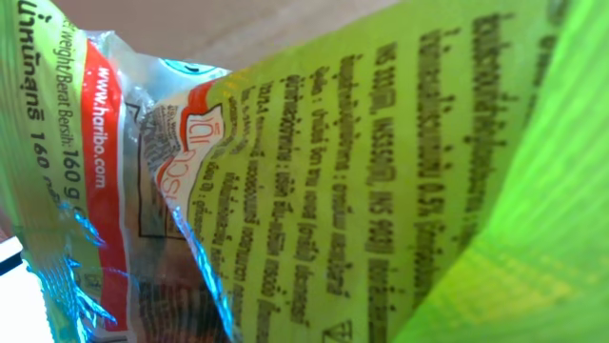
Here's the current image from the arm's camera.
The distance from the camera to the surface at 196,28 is 21.5 centimeters.
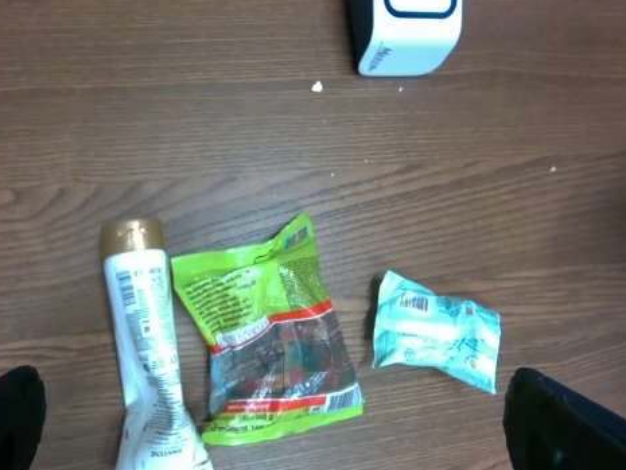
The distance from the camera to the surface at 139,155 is 36.9 centimeters.
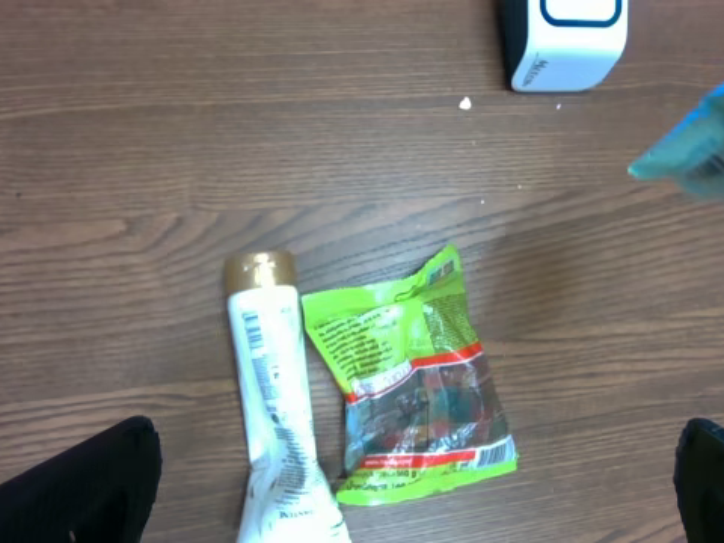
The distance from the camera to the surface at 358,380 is 34.0 centimeters.
